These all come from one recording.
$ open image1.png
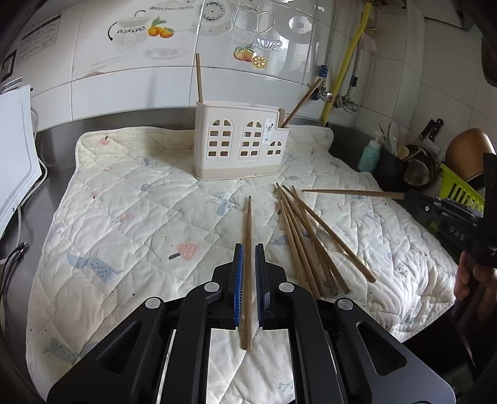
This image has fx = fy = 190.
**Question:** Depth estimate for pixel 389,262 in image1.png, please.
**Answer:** approximately 24.3 centimetres

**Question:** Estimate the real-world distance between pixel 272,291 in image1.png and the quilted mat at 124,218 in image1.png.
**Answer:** approximately 25.4 centimetres

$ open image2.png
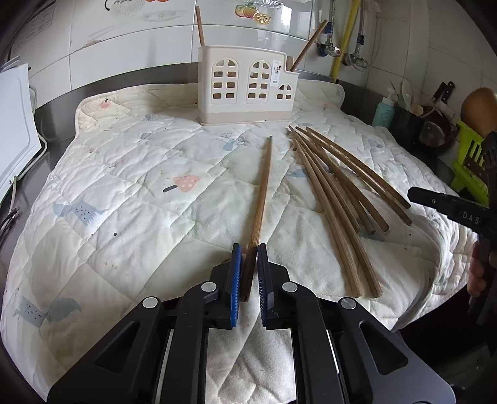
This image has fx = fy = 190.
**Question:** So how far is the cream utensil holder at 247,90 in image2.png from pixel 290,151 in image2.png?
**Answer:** approximately 14.3 centimetres

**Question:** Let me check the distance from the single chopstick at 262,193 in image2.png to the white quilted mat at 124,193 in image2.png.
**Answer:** approximately 13.9 centimetres

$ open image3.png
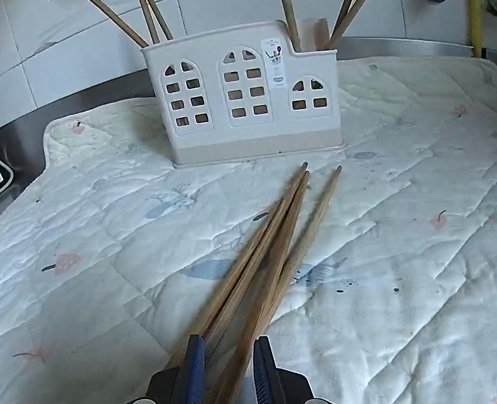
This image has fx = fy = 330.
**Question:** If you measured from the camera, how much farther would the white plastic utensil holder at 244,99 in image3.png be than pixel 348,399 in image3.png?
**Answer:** approximately 21.0 centimetres

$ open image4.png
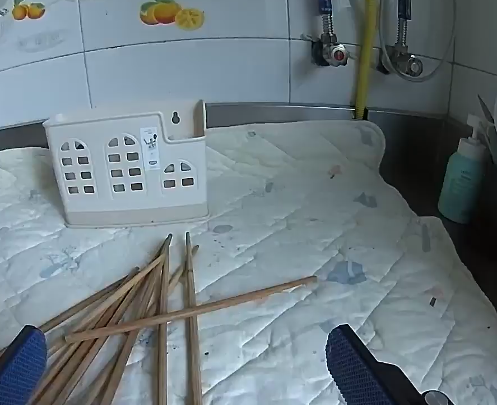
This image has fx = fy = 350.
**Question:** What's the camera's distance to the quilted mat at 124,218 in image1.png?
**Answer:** approximately 23.7 centimetres

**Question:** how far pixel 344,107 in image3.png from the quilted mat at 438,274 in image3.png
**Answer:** approximately 34.4 centimetres

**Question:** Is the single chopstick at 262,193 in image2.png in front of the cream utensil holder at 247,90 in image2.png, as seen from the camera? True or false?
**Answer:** true

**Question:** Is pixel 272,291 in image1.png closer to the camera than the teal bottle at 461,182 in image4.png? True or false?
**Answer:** true

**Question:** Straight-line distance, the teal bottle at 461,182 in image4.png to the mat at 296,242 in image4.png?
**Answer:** approximately 28.4 centimetres

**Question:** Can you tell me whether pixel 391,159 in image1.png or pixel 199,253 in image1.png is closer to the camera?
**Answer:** pixel 199,253 in image1.png

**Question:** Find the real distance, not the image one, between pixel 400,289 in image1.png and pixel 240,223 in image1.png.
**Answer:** approximately 26.8 centimetres

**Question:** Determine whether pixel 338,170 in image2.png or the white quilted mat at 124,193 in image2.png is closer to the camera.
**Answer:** the white quilted mat at 124,193 in image2.png

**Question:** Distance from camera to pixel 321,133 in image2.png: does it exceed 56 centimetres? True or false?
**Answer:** false

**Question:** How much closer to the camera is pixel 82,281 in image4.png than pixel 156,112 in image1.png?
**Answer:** 6.6 centimetres

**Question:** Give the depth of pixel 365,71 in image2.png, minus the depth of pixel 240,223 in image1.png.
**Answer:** 25.1 centimetres

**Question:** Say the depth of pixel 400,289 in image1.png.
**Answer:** approximately 19.6 centimetres

